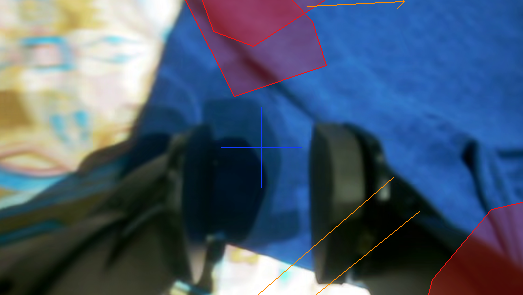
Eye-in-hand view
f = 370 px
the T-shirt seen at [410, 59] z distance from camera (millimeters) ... 228
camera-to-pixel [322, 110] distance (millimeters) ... 177
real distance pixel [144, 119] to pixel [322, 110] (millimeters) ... 81
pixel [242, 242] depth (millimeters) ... 153
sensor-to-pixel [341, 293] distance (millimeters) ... 176
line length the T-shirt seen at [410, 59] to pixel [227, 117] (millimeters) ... 135
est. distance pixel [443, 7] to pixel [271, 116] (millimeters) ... 168
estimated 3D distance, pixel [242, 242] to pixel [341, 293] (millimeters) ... 61
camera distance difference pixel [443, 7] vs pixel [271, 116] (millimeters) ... 86
